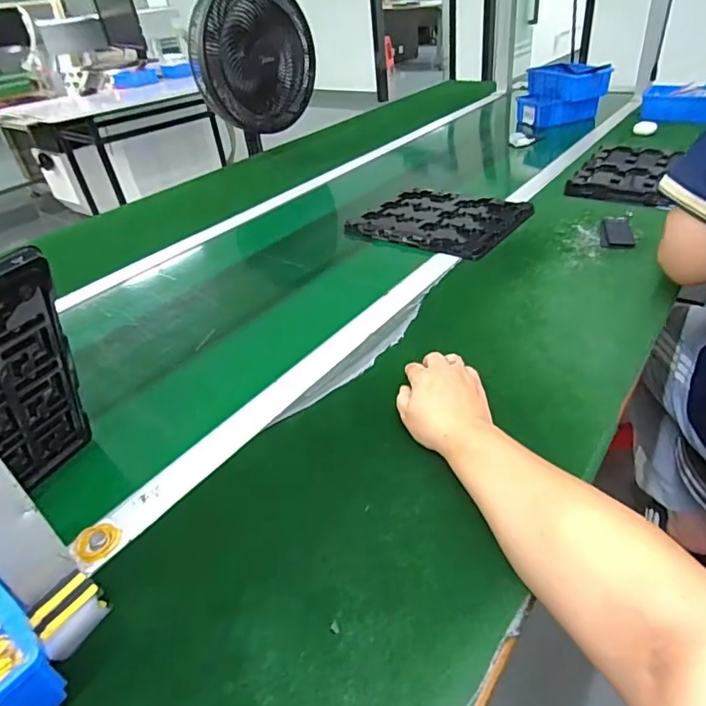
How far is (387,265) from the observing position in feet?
2.723

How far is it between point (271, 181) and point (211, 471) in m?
0.936

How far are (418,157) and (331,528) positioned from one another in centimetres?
107.4

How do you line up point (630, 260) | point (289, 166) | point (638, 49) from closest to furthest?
point (630, 260)
point (289, 166)
point (638, 49)

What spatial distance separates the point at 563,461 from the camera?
17.99 inches

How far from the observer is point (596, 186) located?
945 millimetres

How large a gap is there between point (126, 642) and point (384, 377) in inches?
12.97

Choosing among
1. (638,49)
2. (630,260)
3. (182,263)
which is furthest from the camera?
(638,49)

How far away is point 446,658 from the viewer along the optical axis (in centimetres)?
34.2

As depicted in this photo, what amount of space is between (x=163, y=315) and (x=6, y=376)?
0.340 metres

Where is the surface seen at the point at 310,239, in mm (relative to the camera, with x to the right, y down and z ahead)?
(-76, -210, 947)

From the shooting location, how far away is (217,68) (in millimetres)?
1223

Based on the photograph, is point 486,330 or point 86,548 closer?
point 86,548

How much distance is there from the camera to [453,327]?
25.54 inches

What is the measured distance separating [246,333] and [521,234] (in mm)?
483

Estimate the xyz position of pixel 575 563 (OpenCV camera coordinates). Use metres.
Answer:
(0.139, 0.131, 0.315)

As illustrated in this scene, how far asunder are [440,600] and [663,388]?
655mm

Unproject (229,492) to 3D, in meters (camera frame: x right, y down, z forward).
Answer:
(-0.111, 0.126, 0.475)

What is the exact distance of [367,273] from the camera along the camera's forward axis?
826 millimetres

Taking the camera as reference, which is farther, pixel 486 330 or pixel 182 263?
pixel 182 263

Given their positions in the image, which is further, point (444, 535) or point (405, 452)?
point (405, 452)

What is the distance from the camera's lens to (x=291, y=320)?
75.0 cm

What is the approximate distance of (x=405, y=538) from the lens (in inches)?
16.40
